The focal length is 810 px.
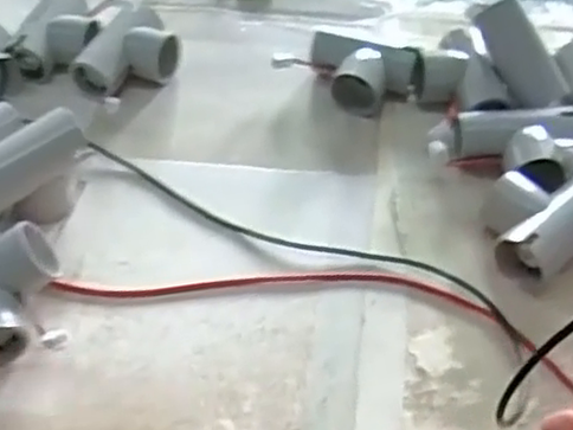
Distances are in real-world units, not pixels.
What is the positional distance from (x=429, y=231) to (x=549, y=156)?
0.08 metres

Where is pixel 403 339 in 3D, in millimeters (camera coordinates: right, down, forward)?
(62, 66, 429)

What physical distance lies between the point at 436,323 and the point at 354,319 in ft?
0.14

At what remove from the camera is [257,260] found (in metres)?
0.47

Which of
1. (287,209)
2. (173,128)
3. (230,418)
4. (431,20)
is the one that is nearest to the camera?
(230,418)

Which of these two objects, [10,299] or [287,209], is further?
[287,209]

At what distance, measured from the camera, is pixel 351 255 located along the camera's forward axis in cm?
47.1

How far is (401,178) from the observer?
0.51m

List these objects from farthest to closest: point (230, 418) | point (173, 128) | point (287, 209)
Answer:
point (173, 128) > point (287, 209) > point (230, 418)

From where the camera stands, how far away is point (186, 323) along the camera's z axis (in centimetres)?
44.7

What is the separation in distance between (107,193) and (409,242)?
190mm

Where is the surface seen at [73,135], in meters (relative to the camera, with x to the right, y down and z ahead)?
(-0.123, -0.046, 0.474)

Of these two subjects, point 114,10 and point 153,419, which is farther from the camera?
point 114,10

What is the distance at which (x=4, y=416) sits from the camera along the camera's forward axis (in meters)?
0.41

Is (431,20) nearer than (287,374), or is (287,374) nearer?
(287,374)

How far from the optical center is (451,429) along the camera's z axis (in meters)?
0.40

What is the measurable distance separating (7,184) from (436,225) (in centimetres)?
24.8

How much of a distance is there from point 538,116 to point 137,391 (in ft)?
0.97

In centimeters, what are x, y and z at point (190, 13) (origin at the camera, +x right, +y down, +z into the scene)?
(-7.4, -15.4, 62.0)

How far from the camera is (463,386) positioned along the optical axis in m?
0.41

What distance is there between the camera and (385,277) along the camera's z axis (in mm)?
459

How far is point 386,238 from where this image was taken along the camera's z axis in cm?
47.4

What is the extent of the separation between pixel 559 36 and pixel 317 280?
294 millimetres
